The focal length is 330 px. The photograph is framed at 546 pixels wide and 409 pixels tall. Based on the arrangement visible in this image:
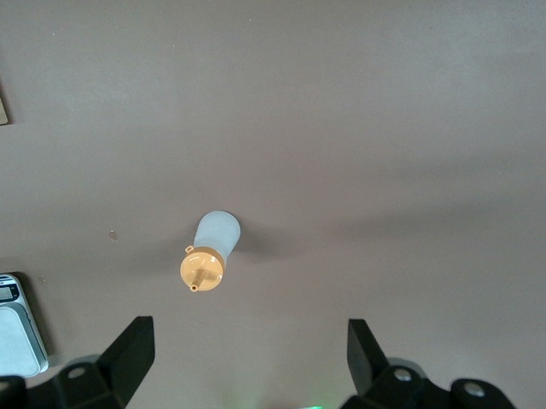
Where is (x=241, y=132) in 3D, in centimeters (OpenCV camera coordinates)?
(-5.4, -11.6, 52.0)

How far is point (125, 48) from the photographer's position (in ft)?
1.604

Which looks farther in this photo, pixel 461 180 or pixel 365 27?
pixel 461 180

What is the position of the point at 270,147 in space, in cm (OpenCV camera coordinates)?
(-0.7, -9.3, 52.7)

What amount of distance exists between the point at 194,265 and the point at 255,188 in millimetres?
185

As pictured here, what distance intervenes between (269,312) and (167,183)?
29.2cm

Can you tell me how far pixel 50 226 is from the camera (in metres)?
0.563

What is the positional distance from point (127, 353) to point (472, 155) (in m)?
0.569

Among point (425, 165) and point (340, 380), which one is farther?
point (340, 380)

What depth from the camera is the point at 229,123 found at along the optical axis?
51.7cm

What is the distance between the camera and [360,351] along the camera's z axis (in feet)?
0.410

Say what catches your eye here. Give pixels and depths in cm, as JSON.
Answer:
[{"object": "squeeze bottle", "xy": [209, 256], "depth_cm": 40.4}]

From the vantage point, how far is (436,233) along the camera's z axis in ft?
1.852

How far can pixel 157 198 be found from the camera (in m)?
0.549

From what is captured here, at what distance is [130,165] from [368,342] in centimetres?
50.6

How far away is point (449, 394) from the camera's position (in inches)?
3.97

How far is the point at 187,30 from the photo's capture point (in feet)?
1.583
